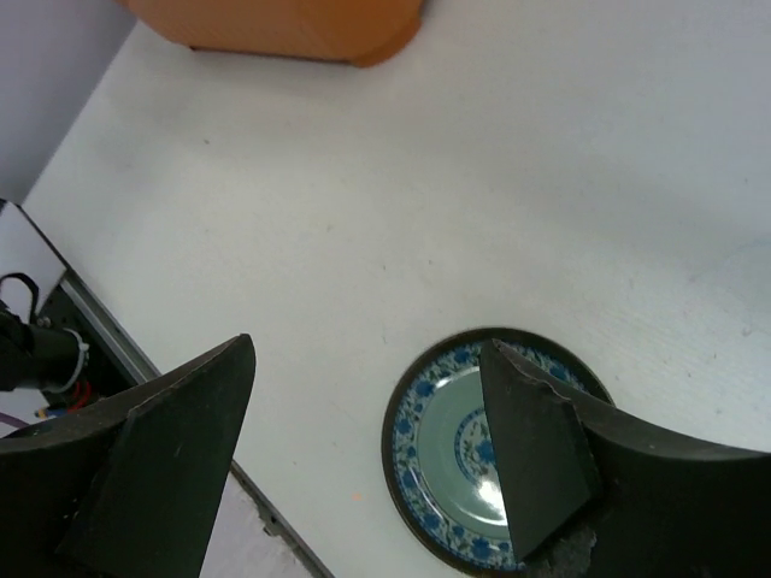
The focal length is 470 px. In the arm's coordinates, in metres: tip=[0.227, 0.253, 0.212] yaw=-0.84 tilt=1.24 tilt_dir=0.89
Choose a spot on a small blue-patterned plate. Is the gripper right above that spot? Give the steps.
Small blue-patterned plate: pixel (440, 452)
Spot straight below the gripper: (496, 402)
Gap right in the image ≈ -0.039 m
Gap up in the image ≈ -0.032 m
Image right, in the arm's axes = (cos(yaw), sin(yaw)) = (cos(-0.84), sin(-0.84)) = (0.667, -0.745)
Image up, in the arm's axes = (-sin(yaw), cos(yaw)) = (0.745, 0.667)
Move = gap right · image right + gap up · image up = -0.039 · (0.667, -0.745) + (-0.032) · (0.745, 0.667) = (-0.050, 0.008) m
New position = tip + move = (0.227, 0.253) + (-0.050, 0.008) = (0.177, 0.261) m
Distance to move = √((-0.050)² + 0.008²) = 0.051 m
Lined up (within 0.02 m)? 0.051 ≥ 0.02, so no
